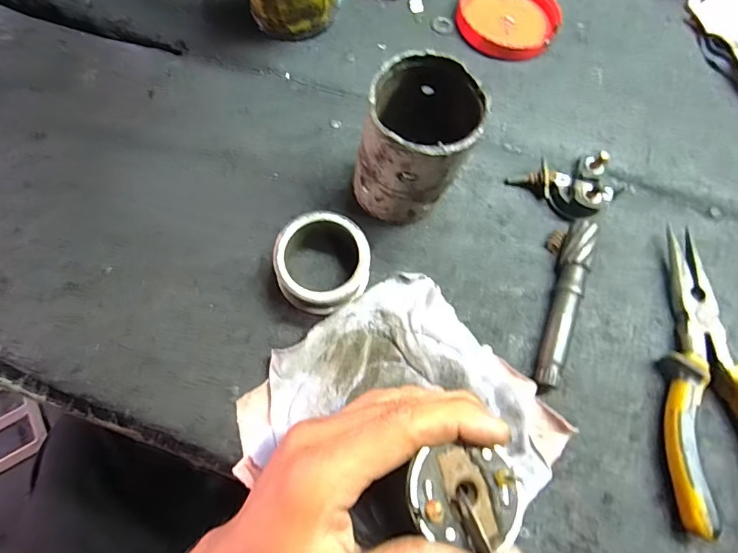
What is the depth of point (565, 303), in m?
0.298
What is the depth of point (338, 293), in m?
0.284
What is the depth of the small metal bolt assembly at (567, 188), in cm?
33.8
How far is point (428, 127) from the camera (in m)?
0.265
